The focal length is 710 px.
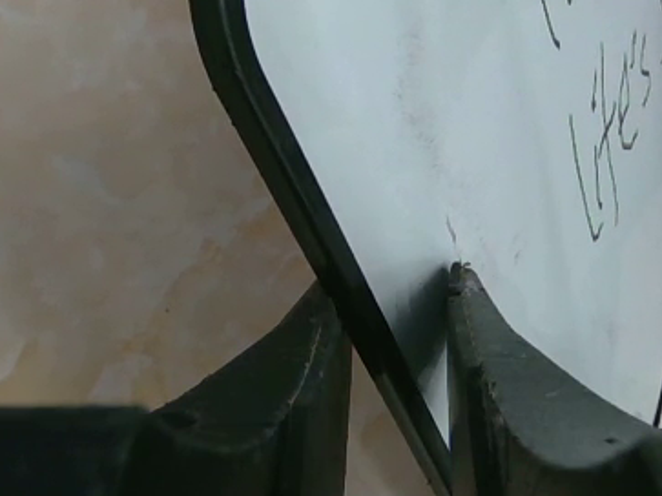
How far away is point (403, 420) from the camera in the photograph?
13.8 centimetres

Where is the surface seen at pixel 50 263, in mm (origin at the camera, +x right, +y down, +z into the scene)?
(-91, 5, 240)

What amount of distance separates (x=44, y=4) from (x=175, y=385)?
0.15 metres

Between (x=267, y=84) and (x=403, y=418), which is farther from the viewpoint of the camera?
(x=403, y=418)

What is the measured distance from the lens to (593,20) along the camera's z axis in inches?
8.53

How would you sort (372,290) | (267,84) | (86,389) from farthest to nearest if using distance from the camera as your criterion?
(86,389) > (372,290) > (267,84)

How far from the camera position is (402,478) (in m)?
0.28

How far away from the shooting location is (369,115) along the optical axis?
0.393 feet

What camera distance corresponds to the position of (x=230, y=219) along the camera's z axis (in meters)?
0.28

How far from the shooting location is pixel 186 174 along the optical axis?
0.28 metres

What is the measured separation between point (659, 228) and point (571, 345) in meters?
0.12

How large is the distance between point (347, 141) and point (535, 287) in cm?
9.0

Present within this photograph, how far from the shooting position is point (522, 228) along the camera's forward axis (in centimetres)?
17.6

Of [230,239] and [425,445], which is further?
[230,239]

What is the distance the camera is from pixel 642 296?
28.7 cm

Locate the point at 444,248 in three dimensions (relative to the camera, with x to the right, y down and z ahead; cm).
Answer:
(2.3, 0.0, 14.2)

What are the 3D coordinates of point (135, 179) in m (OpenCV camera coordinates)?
(-0.071, -0.025, 0.265)

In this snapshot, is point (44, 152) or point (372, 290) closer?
point (372, 290)

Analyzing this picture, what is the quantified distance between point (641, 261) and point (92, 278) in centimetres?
20.6

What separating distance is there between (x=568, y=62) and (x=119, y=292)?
6.43 inches

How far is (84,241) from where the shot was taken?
248 mm

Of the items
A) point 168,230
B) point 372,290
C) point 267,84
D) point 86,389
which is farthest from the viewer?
point 168,230
